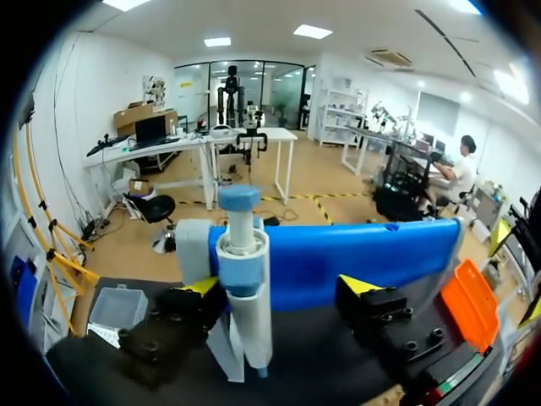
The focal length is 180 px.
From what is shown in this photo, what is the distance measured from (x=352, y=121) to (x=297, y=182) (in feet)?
10.066

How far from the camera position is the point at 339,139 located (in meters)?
4.153

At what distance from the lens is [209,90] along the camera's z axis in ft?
13.322

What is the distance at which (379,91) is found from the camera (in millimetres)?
3614

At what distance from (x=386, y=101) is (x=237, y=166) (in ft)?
15.296

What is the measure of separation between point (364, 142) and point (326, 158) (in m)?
0.954

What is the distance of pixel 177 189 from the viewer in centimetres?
206.1

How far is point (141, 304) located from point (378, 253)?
1.347ft

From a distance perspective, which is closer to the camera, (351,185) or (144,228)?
(144,228)

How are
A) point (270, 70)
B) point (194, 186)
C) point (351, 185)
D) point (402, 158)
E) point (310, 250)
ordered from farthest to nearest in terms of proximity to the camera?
point (270, 70)
point (351, 185)
point (194, 186)
point (402, 158)
point (310, 250)

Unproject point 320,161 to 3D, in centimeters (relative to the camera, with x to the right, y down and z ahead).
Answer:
(77.1, -89.2, 313.7)

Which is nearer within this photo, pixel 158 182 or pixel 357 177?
pixel 158 182

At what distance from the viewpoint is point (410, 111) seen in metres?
1.921

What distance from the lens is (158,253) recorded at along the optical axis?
4.158ft

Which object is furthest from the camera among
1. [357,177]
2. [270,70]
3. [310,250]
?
[270,70]

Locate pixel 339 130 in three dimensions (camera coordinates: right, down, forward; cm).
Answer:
(153.4, -202.3, 403.1)

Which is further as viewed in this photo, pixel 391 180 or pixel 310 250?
pixel 391 180

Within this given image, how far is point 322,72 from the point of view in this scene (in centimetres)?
327.3

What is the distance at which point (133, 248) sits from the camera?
124.9cm

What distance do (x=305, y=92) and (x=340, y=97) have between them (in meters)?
1.418

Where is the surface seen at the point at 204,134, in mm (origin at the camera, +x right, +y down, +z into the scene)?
(-685, -706, 1442)

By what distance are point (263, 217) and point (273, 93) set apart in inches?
177.66

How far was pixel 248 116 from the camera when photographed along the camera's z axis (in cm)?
134.3
